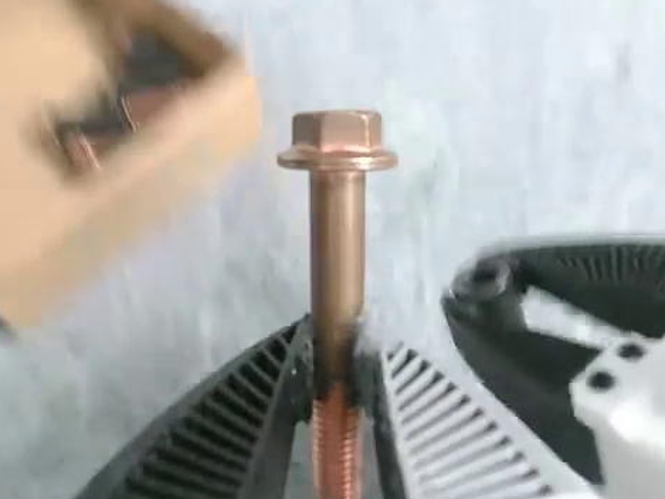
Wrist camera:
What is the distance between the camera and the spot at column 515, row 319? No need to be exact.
18 centimeters
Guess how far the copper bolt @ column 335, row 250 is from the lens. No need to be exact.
12 centimeters
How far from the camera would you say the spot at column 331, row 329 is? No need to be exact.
13 centimeters
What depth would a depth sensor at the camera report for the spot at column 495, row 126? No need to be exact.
32 centimeters
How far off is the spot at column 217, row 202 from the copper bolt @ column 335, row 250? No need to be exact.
19 centimeters
